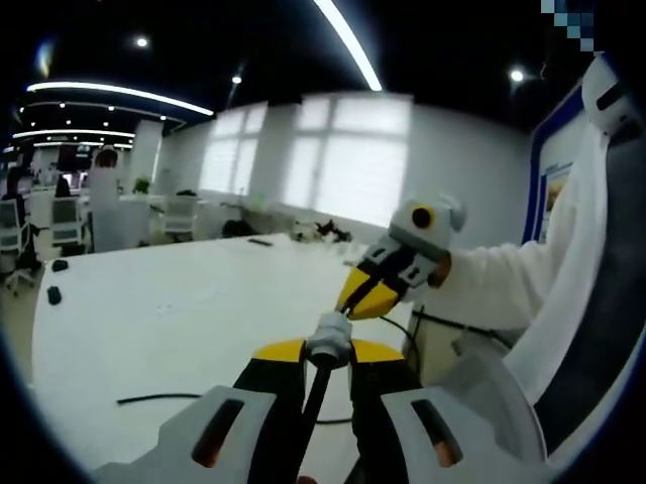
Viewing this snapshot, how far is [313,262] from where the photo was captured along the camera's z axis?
1.21 meters

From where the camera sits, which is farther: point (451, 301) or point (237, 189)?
point (237, 189)

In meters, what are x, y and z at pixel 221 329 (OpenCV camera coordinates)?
(-0.269, 0.222, 0.474)

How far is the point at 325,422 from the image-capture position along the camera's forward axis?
277 millimetres

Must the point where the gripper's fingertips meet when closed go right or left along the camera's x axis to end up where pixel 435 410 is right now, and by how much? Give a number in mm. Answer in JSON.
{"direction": "right", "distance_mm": 31}

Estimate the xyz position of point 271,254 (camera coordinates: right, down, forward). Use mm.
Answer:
(-314, 64, 1202)

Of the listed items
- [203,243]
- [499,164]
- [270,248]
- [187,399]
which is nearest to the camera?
[187,399]

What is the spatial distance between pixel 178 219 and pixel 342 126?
2.50 m

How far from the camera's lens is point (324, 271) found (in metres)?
1.10

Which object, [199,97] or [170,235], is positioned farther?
[199,97]

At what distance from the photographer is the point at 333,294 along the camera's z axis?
845mm

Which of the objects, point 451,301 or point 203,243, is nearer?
point 451,301

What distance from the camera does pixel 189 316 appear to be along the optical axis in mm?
478

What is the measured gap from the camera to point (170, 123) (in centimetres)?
374.9

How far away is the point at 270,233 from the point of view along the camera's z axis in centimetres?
255.5

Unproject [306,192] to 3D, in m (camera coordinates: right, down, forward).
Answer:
(-0.249, -0.667, 2.709)

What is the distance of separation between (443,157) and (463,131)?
447 millimetres

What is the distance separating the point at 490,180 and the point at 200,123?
17.243 ft

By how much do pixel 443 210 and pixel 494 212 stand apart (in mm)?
2323

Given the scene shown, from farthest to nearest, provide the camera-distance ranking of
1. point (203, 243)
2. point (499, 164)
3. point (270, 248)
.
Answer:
point (499, 164) → point (270, 248) → point (203, 243)

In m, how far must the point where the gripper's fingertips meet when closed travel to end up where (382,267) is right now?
0.13

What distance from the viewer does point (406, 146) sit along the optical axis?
212.5cm

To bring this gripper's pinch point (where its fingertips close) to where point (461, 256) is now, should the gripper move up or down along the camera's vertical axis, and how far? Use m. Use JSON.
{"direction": "up", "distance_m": 0.040}

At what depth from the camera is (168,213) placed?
226.0 centimetres

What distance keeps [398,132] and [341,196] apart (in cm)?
104.2

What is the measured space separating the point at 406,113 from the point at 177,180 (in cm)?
484.9

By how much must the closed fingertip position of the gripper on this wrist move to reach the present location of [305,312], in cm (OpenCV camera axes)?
(-6.9, 16.5, 55.3)
